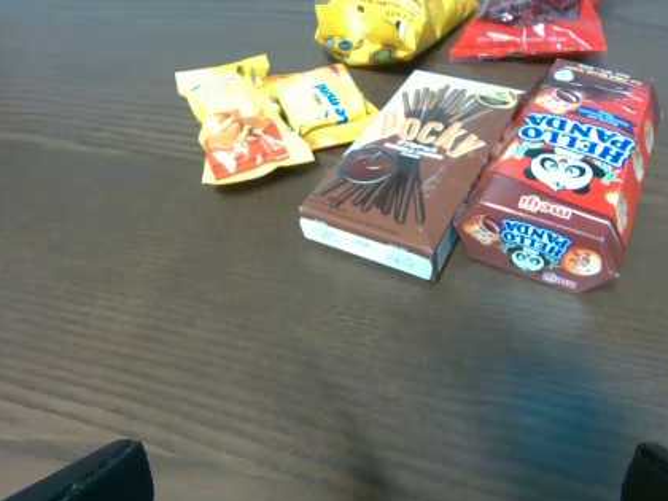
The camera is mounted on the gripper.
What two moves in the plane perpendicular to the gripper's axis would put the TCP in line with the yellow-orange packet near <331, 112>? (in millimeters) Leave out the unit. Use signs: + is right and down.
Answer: (-31, -28)
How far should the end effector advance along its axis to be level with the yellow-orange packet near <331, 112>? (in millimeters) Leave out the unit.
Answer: 266
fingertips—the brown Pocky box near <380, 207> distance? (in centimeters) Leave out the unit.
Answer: 18.4
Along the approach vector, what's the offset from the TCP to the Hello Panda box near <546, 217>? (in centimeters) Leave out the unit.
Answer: 15.5
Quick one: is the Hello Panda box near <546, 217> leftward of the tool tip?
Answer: no
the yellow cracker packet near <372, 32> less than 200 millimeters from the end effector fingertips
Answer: no
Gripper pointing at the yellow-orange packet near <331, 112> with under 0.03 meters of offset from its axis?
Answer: no
